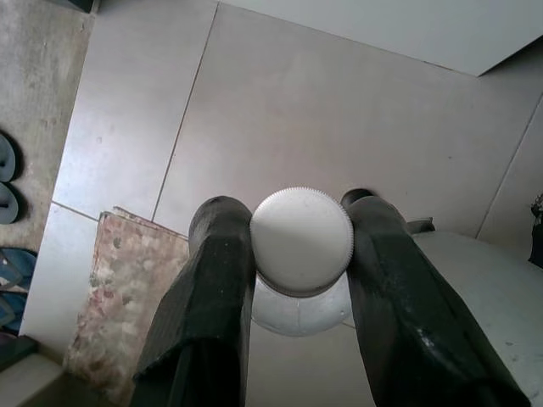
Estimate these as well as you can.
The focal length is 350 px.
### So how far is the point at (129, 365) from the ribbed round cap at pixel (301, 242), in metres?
0.838 metres

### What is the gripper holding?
A round white cap

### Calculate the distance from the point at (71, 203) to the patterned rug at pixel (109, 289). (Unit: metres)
0.209 metres

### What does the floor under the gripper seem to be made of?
It seems to be made of large, smooth tiles.

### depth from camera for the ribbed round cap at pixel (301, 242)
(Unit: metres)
0.083 metres

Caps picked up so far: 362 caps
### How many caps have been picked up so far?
362 caps

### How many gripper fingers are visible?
Two gripper fingers are visible.

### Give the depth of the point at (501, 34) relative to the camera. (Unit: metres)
0.439 metres

